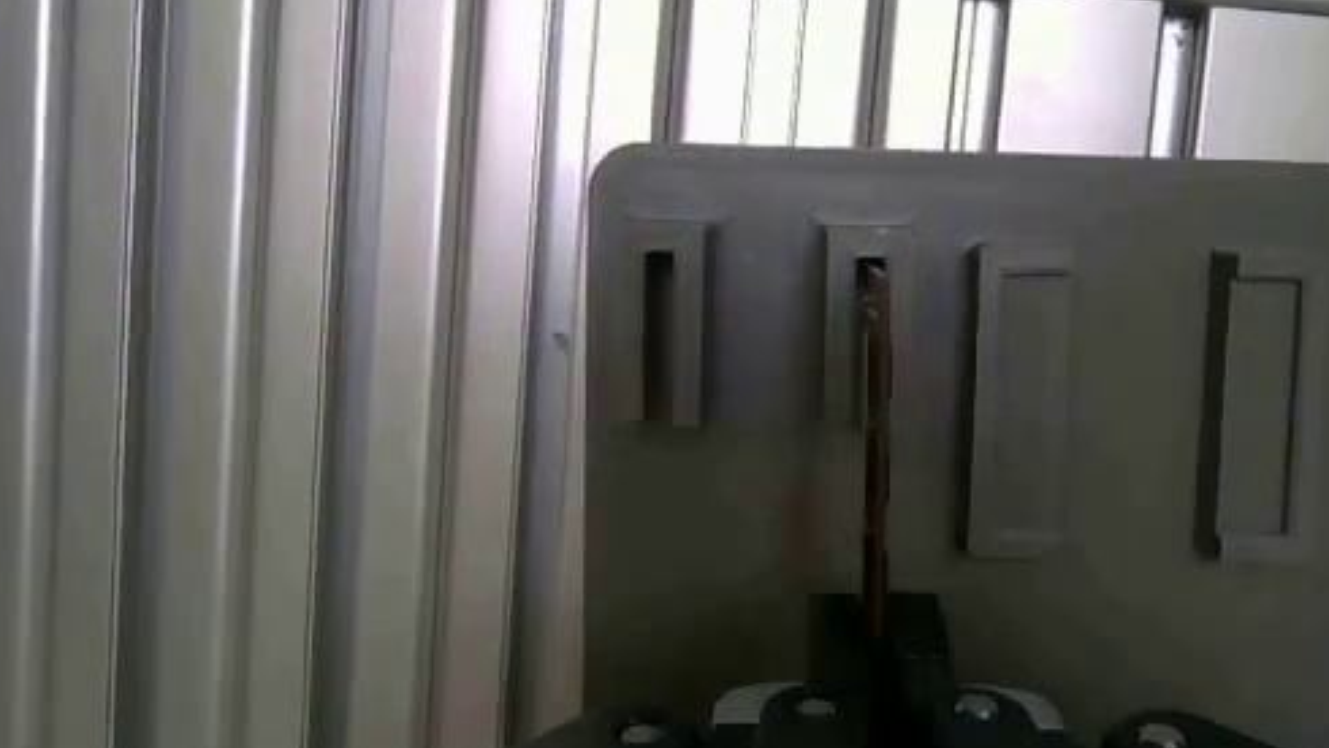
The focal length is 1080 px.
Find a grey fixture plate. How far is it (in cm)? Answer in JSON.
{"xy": [1175, 491], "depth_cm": 20.5}
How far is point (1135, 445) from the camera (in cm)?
20.4
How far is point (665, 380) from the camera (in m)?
0.189
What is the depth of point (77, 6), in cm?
20.5
